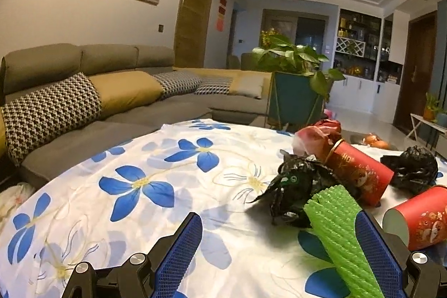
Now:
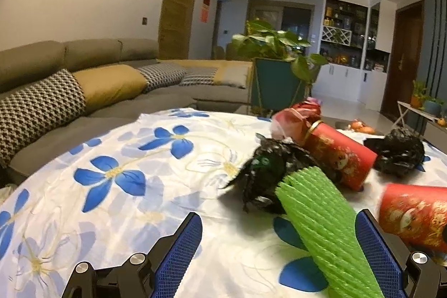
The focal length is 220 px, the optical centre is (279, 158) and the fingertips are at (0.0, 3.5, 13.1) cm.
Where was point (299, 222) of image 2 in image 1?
[325, 237]
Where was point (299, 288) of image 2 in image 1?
[323, 296]
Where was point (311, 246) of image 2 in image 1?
[335, 258]
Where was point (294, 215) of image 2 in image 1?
[321, 229]
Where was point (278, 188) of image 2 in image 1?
[306, 204]
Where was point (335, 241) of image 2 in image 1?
[357, 254]
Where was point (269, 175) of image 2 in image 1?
[296, 191]
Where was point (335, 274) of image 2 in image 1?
[357, 284]
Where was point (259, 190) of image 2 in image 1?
[286, 205]
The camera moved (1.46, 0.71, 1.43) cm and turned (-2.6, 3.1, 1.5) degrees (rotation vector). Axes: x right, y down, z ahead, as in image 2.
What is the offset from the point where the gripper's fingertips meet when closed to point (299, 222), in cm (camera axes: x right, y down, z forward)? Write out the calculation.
Same point in image 1: (325, 237)
Lens distortion: too large to triangulate
Estimated depth ≈ 15.2 cm
Right of the camera ≈ 1.4 cm
Down from the camera ≈ 4.6 cm
From the fingertips = (right, down, depth) - fingertips = (1.4, 4.6, 15.2) - (0.0, 3.5, 13.1) = (1.4, 1.1, 2.1) cm
If I closed now, would that point be between the fingertips? no
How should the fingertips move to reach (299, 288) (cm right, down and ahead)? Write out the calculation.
Same point in image 1: (323, 296)
Lens distortion: too large to triangulate
Estimated depth ≈ 13.7 cm
Right of the camera ≈ 1.5 cm
Down from the camera ≈ 9.3 cm
From the fingertips = (right, down, depth) - fingertips = (1.5, 9.3, 13.7) - (0.0, 3.5, 13.1) = (1.5, 5.8, 0.6) cm
If I closed now, would that point be between the fingertips? no
